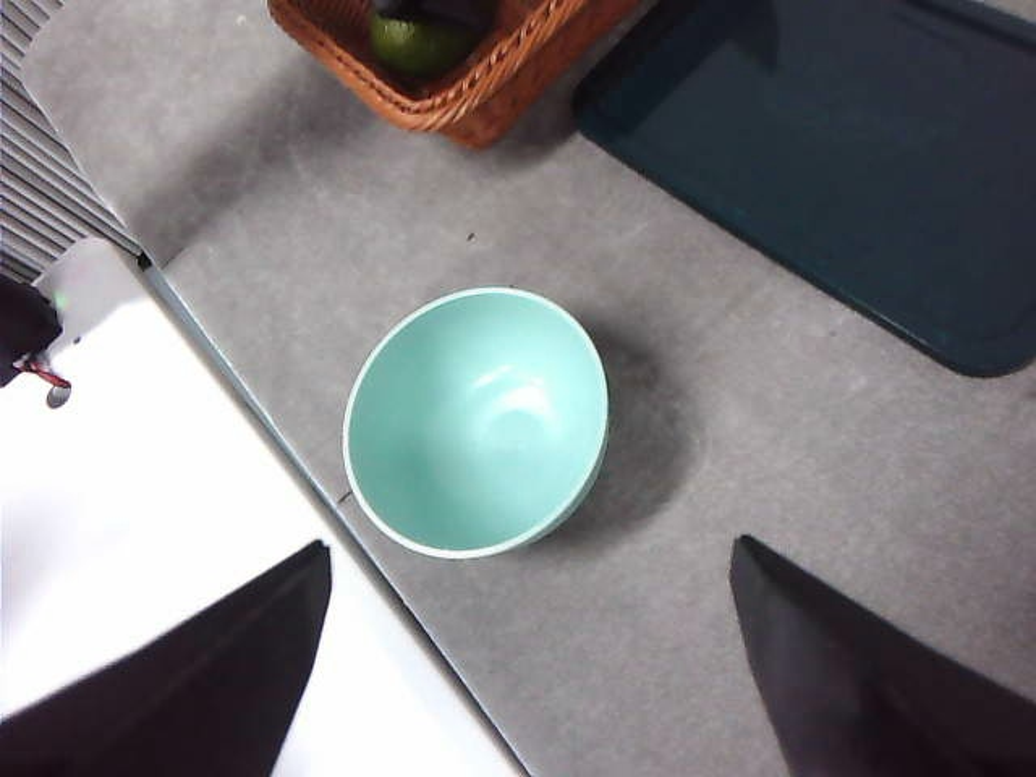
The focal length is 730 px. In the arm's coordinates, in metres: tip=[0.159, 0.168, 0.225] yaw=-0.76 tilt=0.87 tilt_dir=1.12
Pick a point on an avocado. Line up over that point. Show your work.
Avocado: at (418, 39)
Where the gripper would land: (697, 666)
Offset right in the image ≈ -0.122 m
Offset up in the image ≈ 0.338 m
Image right, in the arm's axes = (cos(yaw), sin(yaw)) = (cos(-0.76), sin(-0.76)) = (0.725, -0.689)
Image up, in the arm's axes = (-sin(yaw), cos(yaw)) = (0.689, 0.725)
Move = offset right × image right + offset up × image up = -0.122 × (0.725, -0.689) + 0.338 × (0.689, 0.725) = (0.144, 0.329) m
New position = tip + move = (0.159, 0.168) + (0.144, 0.329) = (0.303, 0.497) m
Distance to move = √(0.144² + 0.329²) = 0.359 m
Lined up to begin with (within 0.02 m)? 0.359 ≥ 0.02, so no
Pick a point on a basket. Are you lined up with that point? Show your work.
Basket: at (488, 83)
Where the gripper would land: (697, 666)
Offset right in the image ≈ -0.069 m
Offset up in the image ≈ 0.267 m
Image right, in the arm's axes = (cos(yaw), sin(yaw)) = (cos(-0.76), sin(-0.76)) = (0.725, -0.689)
Image up, in the arm's axes = (-sin(yaw), cos(yaw)) = (0.689, 0.725)
Move = offset right × image right + offset up × image up = -0.069 × (0.725, -0.689) + 0.267 × (0.689, 0.725) = (0.134, 0.241) m
New position = tip + move = (0.159, 0.168) + (0.134, 0.241) = (0.293, 0.409) m
Distance to move = √(0.134² + 0.241²) = 0.276 m
Lined up (within 0.02 m)? 0.276 ≥ 0.02, so no
